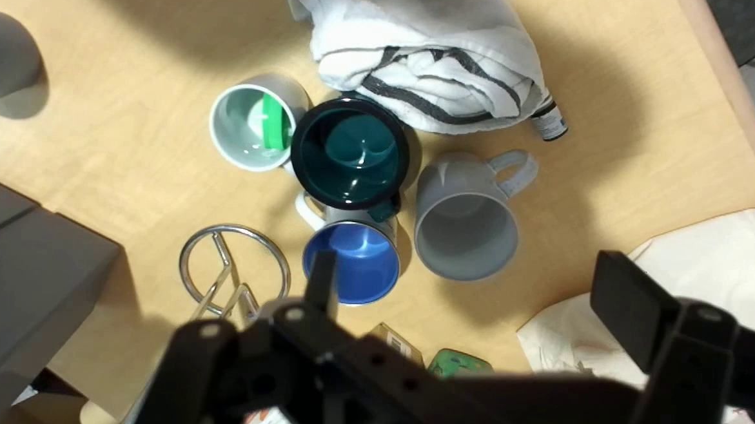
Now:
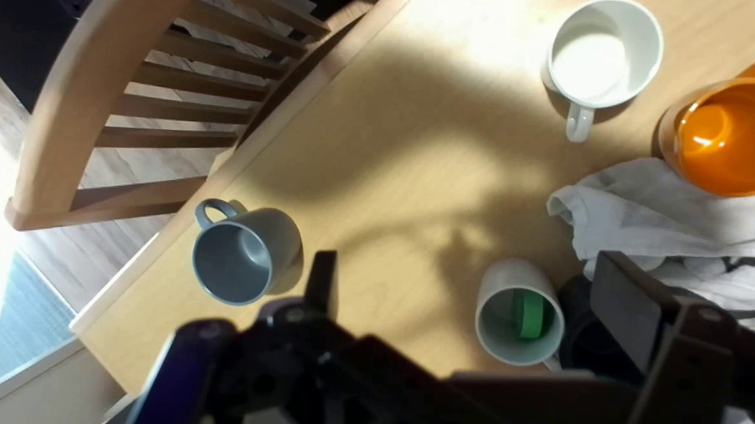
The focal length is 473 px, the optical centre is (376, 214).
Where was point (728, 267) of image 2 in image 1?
[434, 60]
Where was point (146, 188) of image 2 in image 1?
out of view
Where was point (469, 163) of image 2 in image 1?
out of view
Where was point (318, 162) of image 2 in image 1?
out of view
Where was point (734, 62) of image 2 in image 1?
out of view
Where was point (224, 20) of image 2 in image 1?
out of view
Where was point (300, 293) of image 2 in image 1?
[51, 116]
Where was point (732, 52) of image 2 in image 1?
out of view
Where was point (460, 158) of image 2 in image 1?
out of view
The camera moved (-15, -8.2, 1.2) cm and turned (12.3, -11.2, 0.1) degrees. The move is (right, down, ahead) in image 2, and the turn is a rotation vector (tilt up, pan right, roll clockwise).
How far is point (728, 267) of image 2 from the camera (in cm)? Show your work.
In image 1: (434, 60)
Lens distortion: small
Corrected for the turn = (434, 60) rotated by (-12.3, 11.2, -0.1) degrees = (527, 162)
Shift in x = 527 - 728 = -201 px
Pixels from centre = 527 - 376 = 151 px
Depth = (focal length · move right - pixels from centre · move ahead) / shift = (473 · (-15) - 151 · 1.2) / (-201) = (-7095 - 181.2) / (-201) = -7276.2 / (-201) = 36.2 cm
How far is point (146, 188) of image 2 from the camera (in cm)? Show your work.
In image 1: out of view, so can't triangulate
Depth ≈ 67.8 cm
